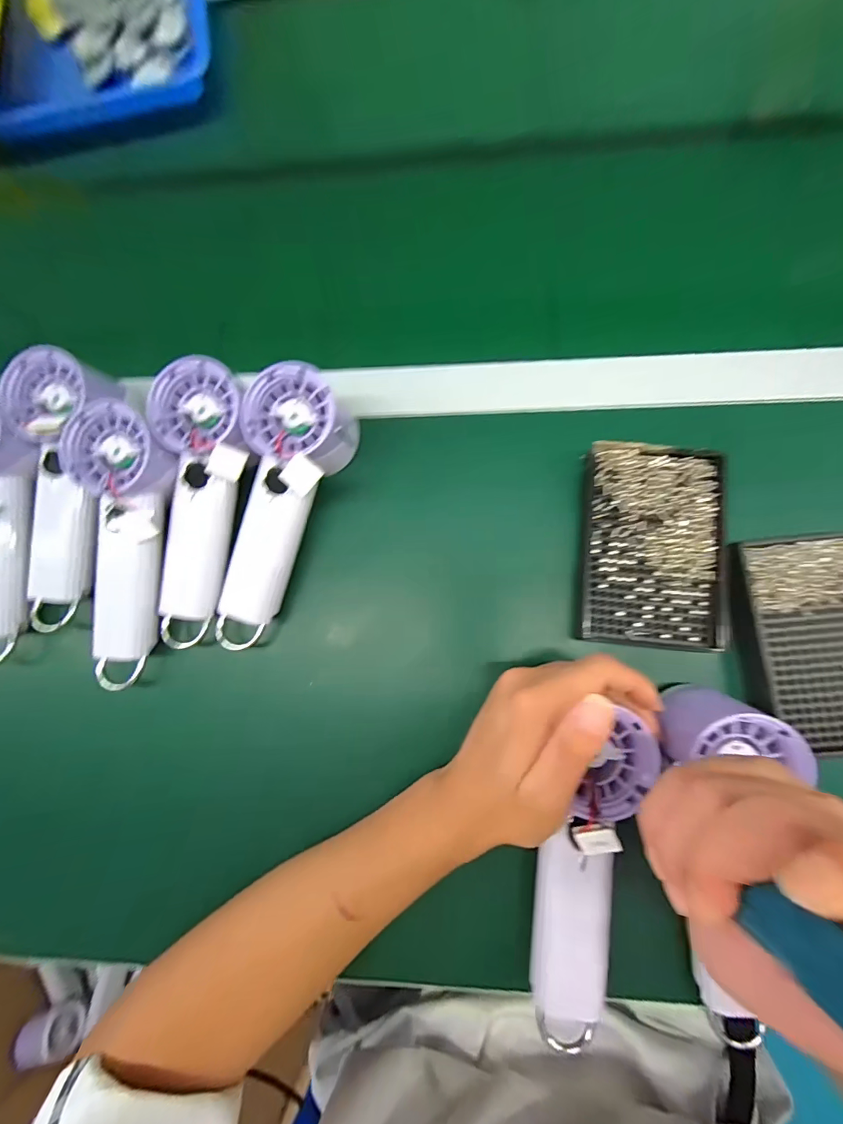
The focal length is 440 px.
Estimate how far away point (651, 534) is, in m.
0.29
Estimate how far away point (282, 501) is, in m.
0.28
